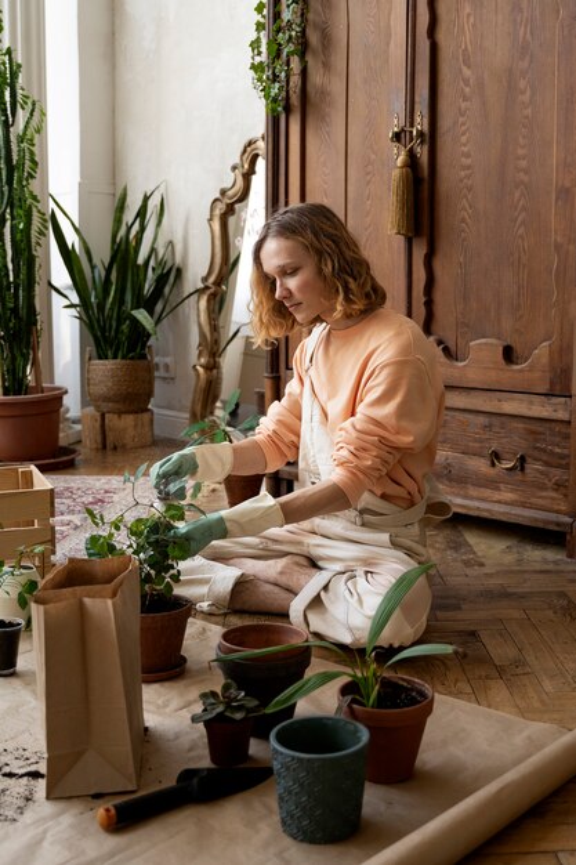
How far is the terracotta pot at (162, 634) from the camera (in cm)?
204.7
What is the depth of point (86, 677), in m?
1.562
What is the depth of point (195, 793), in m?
1.564
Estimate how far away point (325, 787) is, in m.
1.452
